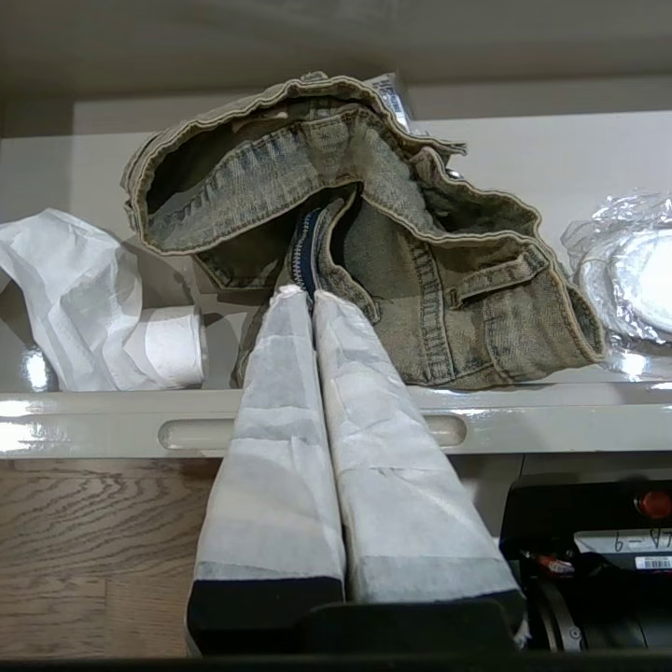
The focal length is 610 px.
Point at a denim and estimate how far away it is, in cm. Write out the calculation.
Position in the image: (403, 271)
Endpoints: (187, 122), (579, 367)
Apparent span = √((579 - 187)² + (367 - 122)²) = 462 px
Real span ≈ 21.7 cm
Depth = focal length · real span / apparent span = 610 · 21.7 / 462 = 28.7 cm
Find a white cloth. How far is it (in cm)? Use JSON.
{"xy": [77, 299], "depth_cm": 39.6}
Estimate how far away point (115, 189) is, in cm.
50.0
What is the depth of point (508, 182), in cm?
47.8
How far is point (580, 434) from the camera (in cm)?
28.5
